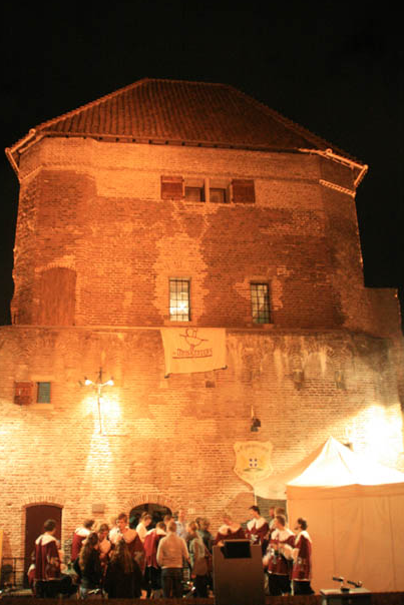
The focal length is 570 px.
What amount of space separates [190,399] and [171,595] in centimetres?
624

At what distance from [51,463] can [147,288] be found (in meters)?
6.21

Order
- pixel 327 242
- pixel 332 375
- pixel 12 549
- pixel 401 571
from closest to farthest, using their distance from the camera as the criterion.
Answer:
pixel 401 571 < pixel 12 549 < pixel 332 375 < pixel 327 242

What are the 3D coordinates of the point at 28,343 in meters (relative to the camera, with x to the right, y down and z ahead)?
(-4.86, 1.14, 15.87)

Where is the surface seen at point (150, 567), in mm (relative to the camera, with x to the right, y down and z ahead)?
(-1040, 5392, 11496)

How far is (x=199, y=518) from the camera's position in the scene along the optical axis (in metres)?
14.7

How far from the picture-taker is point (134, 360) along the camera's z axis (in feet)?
52.8

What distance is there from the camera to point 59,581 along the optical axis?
996 cm

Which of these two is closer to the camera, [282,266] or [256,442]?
[256,442]

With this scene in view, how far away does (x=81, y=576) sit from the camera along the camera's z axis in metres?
10.1

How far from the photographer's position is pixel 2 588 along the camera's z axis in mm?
13698

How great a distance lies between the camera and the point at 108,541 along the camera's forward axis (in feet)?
34.6

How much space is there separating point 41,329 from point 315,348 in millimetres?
7964

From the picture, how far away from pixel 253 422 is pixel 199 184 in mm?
8716

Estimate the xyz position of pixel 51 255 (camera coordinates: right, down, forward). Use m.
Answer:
(-4.75, -1.47, 17.98)

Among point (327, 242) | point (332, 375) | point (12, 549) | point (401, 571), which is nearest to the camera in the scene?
point (401, 571)

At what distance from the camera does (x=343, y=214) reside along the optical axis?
21.0m

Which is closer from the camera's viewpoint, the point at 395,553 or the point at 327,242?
the point at 395,553

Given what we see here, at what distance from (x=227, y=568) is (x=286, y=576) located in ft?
13.4

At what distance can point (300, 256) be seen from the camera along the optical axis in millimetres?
19656

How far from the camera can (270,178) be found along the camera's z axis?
66.8ft

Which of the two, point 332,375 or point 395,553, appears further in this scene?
point 332,375

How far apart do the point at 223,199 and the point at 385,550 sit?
490 inches
